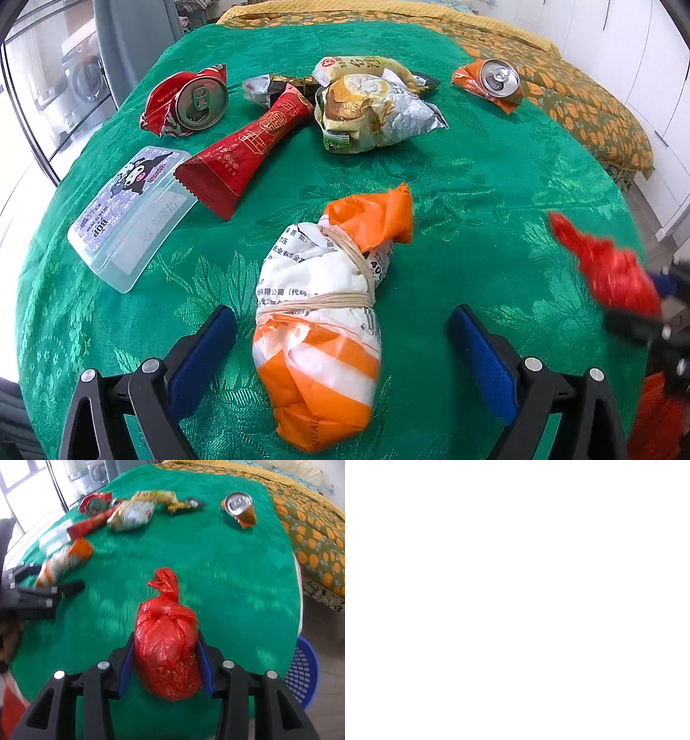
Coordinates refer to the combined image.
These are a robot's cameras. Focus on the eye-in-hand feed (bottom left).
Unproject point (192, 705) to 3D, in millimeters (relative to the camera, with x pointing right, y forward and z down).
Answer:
(16, 96, 82)

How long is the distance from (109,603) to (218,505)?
0.312 meters

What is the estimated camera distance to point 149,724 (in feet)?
0.290

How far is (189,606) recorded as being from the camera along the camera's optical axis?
5.71 inches

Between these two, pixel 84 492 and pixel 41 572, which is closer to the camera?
pixel 41 572

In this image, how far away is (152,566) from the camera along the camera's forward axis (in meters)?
0.177

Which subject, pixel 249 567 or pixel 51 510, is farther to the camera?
pixel 51 510

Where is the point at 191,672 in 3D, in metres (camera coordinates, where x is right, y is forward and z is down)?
(0.013, 0.089, 0.046)

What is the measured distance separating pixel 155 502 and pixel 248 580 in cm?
21.0

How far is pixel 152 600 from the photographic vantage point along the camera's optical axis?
0.113 metres

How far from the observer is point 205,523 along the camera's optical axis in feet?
0.775

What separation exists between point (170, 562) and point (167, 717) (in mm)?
162

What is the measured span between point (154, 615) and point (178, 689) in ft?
0.175

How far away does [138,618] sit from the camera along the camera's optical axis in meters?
0.109

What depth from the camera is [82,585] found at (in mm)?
164

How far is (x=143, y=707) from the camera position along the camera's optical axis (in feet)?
0.318

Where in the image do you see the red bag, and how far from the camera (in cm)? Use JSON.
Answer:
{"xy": [167, 651], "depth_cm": 8.7}
